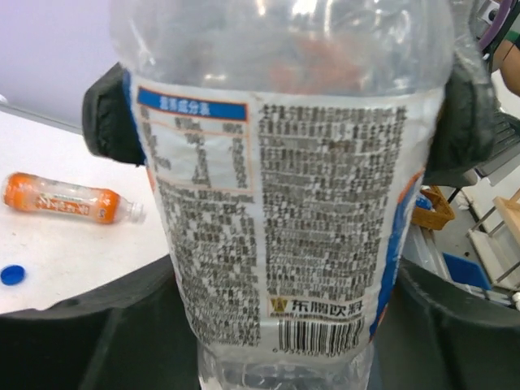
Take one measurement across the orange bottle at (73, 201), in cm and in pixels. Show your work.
True size ≈ 5.5 cm
Edges: (71, 214), (77, 185)
Apparent size = √((77 − 71)² + (214 − 185)²) = 30 px
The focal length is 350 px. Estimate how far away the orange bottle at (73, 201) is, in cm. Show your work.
Distance = focal length × true size ÷ apparent size = 350 × 5.5 ÷ 30 = 64.2 cm
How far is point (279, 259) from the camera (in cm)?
7.1
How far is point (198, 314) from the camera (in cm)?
8.5
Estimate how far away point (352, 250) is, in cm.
7.0
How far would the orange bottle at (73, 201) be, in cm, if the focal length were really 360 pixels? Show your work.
Distance = focal length × true size ÷ apparent size = 360 × 5.5 ÷ 30 = 66.0 cm
